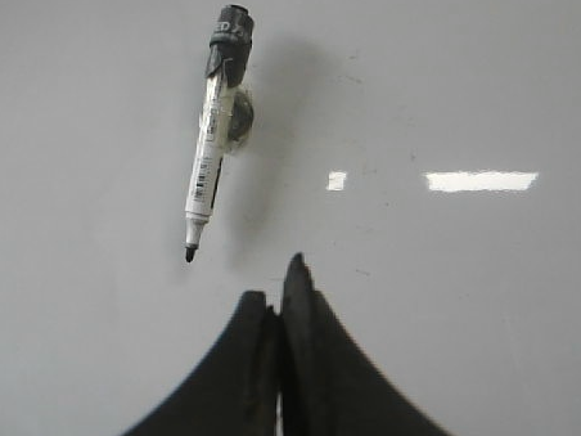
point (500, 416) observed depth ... 0.344 meters
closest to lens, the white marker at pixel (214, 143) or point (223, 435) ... point (223, 435)
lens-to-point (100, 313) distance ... 0.350 meters
